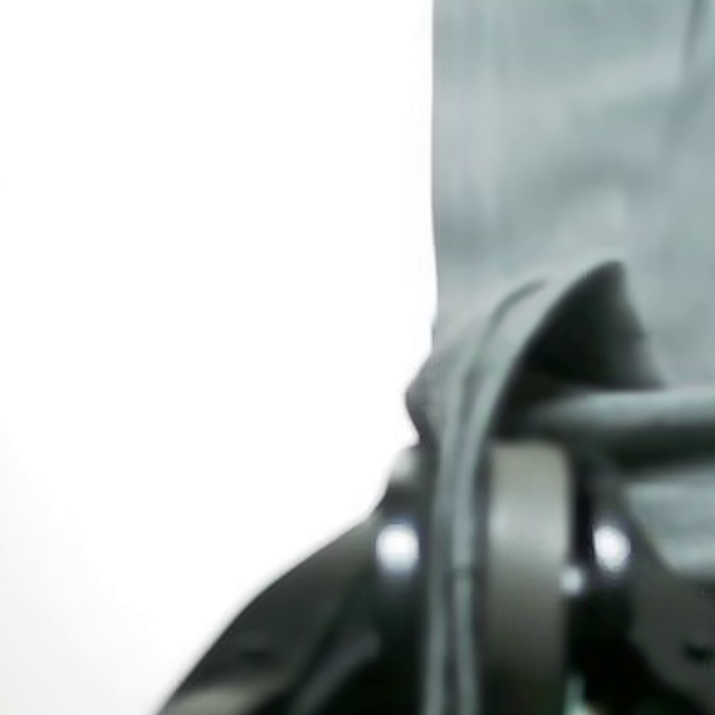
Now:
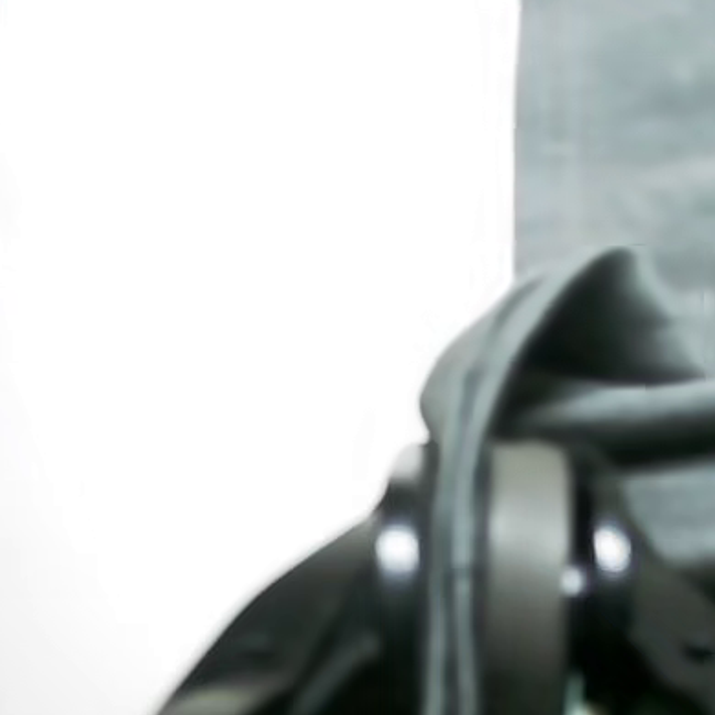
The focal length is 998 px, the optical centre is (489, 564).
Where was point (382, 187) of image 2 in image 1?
[301, 108]
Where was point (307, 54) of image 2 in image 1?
out of view
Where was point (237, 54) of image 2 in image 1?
out of view
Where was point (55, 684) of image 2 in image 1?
out of view
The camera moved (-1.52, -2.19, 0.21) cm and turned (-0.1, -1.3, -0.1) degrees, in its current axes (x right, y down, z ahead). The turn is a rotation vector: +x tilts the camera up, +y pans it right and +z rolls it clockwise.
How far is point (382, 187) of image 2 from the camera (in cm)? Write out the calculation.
In image 1: (301, 108)
Lens distortion: small
Corrected for the turn = (301, 108) rotated by (0.1, 1.3, 0.1) degrees = (325, 107)
Parallax in y = 107 - 187 = -80 px
Pixels from centre = 107 - 564 = -457 px
Depth = (focal length * move down - pixels from centre * move ahead) / parallax = (998 * (-2.19) - (-457) * 0.21) / (-80) = (-2185.62 - (-95.97)) / (-80) = -2089.65 / (-80) = 26.1 cm
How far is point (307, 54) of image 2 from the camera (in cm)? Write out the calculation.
In image 1: out of view, so can't triangulate
Depth by eye ≈ 27.6 cm
